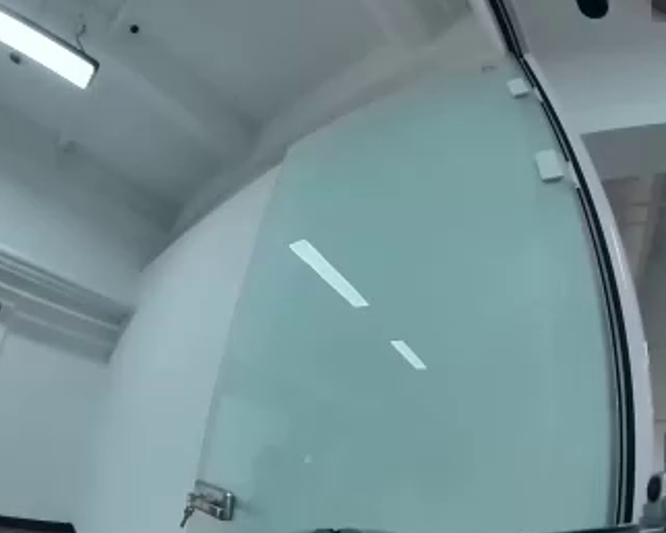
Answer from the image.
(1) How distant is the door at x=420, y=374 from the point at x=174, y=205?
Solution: The vector from the point at x=174, y=205 to the door at x=420, y=374 has a length of 3.31 m.
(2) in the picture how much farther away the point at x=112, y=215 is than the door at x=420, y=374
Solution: Taking the door at x=420, y=374 as the reference, the point at x=112, y=215 is farther away by 2.23 m.
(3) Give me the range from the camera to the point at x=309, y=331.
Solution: The distance from the camera to the point at x=309, y=331 comes out to 0.70 m.
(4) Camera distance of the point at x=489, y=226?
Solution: The point at x=489, y=226 has a depth from the camera of 0.57 m.
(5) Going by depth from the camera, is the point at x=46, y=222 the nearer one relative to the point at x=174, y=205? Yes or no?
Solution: yes
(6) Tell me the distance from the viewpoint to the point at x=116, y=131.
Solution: In camera coordinates, the point at x=116, y=131 has a depth of 2.41 m.
